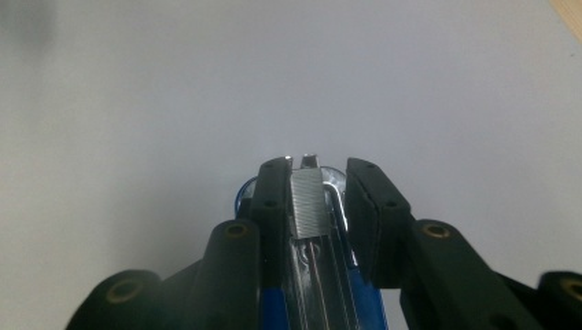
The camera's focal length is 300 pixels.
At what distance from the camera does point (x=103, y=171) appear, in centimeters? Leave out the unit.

15.2

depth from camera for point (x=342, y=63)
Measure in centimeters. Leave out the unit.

18.3

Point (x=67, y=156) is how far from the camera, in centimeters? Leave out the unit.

15.5

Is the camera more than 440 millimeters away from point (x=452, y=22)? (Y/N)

N

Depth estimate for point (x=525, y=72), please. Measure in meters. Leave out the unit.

0.184

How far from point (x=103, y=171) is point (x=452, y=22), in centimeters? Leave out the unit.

23.2

